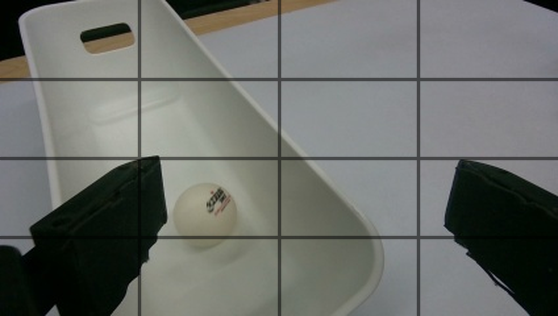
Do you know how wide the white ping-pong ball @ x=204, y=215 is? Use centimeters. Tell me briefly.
It's about 3.8 cm across.
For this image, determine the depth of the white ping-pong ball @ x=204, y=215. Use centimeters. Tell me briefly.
Depth: 17.1 cm.
